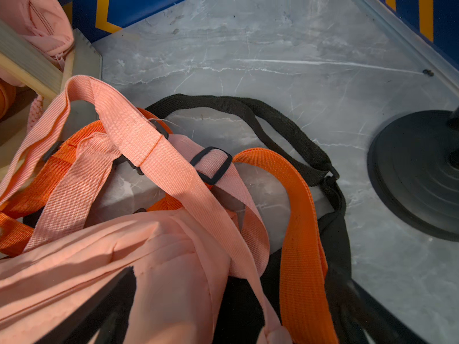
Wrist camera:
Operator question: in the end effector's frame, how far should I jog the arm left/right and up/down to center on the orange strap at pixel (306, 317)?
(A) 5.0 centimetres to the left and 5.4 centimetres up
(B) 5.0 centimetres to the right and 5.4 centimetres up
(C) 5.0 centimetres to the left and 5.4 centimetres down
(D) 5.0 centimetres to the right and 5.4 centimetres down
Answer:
(D) 5.0 centimetres to the right and 5.4 centimetres down
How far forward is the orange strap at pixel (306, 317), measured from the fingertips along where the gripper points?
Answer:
1.2 centimetres
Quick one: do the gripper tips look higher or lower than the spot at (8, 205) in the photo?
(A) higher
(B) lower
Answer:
(B) lower
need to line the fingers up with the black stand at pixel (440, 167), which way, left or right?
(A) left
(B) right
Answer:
(B) right
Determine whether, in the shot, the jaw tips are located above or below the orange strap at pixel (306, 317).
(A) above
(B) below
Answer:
(A) above
